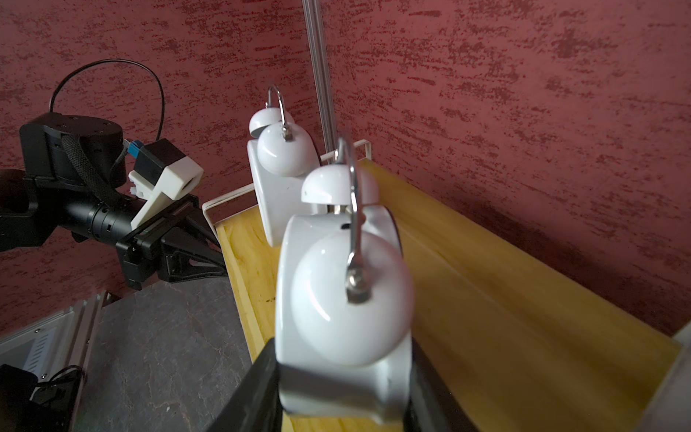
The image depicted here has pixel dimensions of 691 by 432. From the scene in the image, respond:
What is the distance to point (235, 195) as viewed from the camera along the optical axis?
256 millimetres

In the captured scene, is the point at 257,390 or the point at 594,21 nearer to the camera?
the point at 257,390

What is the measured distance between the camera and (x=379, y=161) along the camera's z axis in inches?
25.16

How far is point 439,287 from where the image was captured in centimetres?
17.5

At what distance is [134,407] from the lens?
446 millimetres

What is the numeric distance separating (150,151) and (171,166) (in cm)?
1.9

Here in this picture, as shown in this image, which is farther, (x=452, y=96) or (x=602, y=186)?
(x=452, y=96)

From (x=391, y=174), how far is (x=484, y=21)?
0.218 metres

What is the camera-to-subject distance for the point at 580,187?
29.6 cm

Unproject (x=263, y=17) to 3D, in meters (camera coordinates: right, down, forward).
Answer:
(-0.194, -0.436, 0.572)

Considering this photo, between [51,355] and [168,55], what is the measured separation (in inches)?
26.10

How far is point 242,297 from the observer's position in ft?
0.620

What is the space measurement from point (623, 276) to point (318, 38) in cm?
71.3

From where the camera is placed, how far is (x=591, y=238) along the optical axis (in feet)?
1.013

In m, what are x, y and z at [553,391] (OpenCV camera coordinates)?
(0.102, 0.080, 0.125)

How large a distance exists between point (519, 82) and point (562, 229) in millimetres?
185

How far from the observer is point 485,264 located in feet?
0.606

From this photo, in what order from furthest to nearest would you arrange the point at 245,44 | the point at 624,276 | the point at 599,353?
the point at 245,44 → the point at 624,276 → the point at 599,353

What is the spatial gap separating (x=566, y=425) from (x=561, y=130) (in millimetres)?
291

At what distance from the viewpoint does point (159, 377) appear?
48.1cm

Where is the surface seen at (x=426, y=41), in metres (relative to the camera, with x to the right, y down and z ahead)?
(0.127, -0.255, 0.388)

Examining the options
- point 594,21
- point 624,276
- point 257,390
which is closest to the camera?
point 257,390

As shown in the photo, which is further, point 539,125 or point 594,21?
point 539,125
